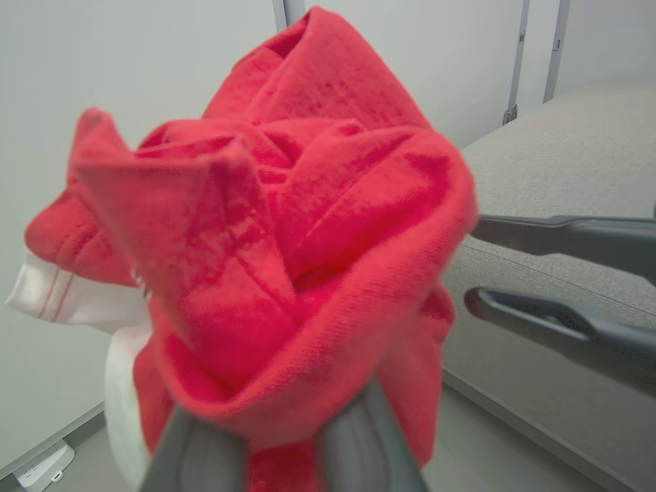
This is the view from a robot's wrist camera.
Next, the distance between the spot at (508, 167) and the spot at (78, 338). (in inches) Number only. 31.5
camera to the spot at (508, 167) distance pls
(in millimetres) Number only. 583
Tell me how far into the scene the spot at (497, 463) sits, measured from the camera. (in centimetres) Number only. 54.7
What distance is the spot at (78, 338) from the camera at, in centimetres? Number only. 54.5
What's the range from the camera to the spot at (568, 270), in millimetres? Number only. 401
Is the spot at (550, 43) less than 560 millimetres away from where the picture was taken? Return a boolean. False
